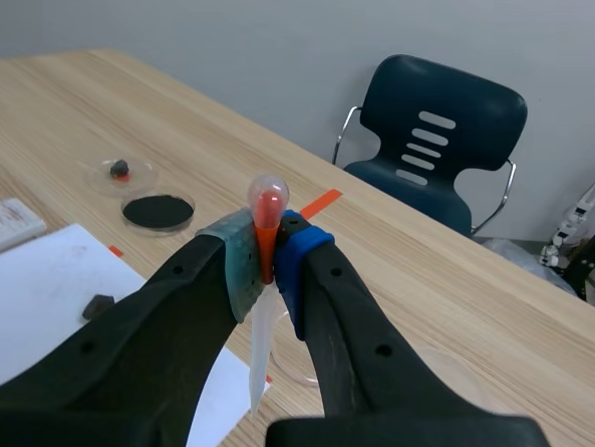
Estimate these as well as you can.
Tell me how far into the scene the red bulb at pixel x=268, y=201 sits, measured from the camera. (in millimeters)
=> 109
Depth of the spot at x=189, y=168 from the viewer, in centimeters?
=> 58.9
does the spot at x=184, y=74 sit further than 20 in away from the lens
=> Yes.
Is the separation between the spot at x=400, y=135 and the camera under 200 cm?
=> Yes.
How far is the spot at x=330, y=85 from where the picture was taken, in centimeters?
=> 121.5
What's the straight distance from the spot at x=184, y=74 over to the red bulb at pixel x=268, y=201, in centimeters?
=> 123.6
